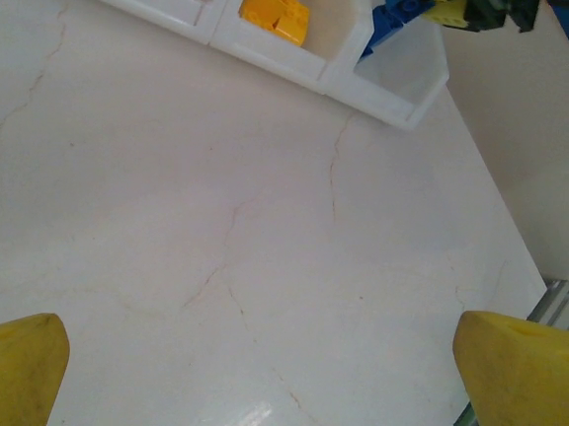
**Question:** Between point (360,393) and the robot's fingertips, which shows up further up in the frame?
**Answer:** the robot's fingertips

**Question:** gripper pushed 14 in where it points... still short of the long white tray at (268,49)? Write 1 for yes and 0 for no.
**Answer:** 0

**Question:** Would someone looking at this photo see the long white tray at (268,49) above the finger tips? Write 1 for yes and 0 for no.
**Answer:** 1

